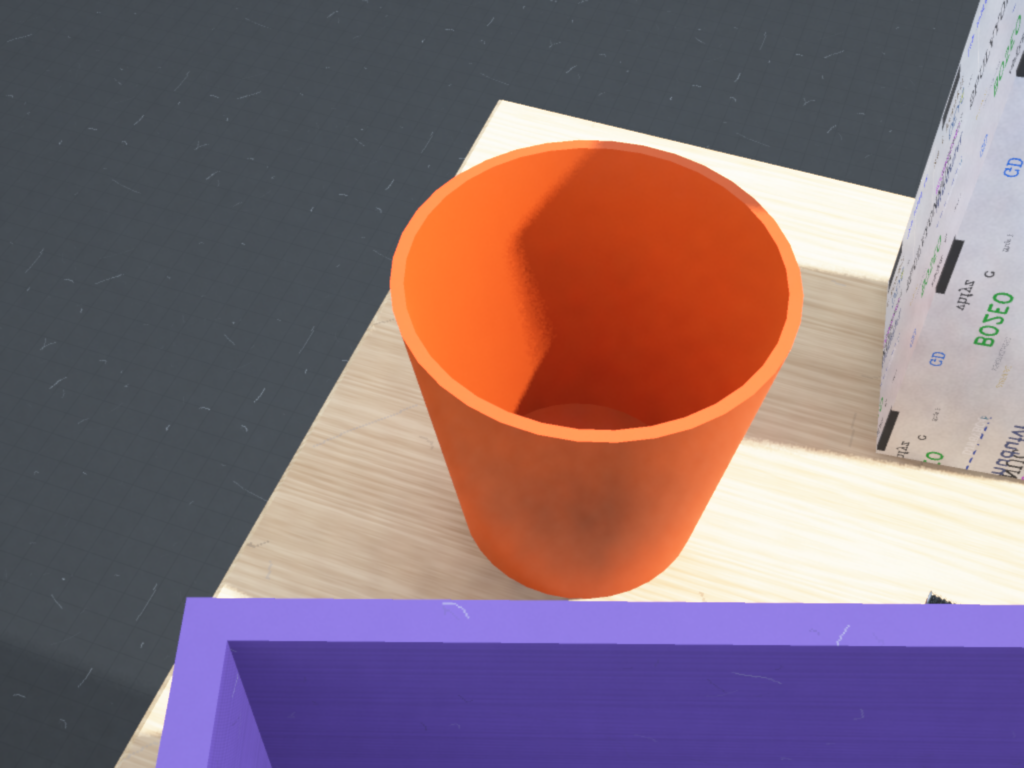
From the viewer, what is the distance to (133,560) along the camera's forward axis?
3.477ft

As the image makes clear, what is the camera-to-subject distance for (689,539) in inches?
13.74

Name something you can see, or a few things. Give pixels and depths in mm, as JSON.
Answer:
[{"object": "cup", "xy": [592, 342], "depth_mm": 357}]

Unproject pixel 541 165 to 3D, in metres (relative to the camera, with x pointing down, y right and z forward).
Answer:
(-0.053, 0.007, 0.318)

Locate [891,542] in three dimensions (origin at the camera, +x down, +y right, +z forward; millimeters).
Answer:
(42, 100, 349)

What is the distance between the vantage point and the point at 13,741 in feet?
3.163

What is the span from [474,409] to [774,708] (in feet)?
0.282

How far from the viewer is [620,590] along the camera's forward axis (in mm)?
337

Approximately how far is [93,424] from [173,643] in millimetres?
234

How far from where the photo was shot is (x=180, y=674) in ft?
0.797

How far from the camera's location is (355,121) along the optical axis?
1396 mm

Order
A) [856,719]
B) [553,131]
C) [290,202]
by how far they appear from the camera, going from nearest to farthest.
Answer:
[856,719] < [553,131] < [290,202]

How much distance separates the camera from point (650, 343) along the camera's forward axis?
0.350 m

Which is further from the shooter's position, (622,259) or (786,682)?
(622,259)

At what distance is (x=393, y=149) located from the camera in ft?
4.491

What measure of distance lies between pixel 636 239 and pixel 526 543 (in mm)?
81

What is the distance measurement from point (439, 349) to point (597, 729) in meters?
0.098

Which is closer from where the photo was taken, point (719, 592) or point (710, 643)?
point (710, 643)
